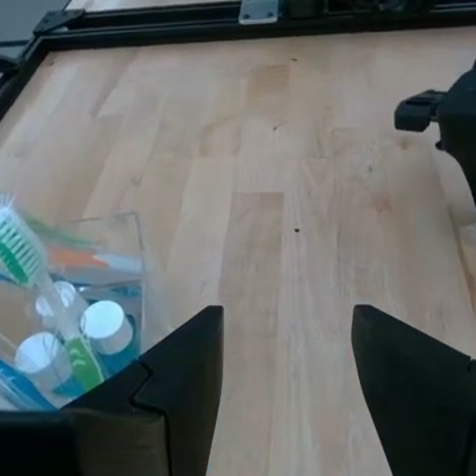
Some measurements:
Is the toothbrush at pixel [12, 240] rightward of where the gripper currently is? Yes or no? No
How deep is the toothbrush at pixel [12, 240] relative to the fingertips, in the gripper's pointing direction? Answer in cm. The toothbrush at pixel [12, 240] is 5.4 cm ahead.
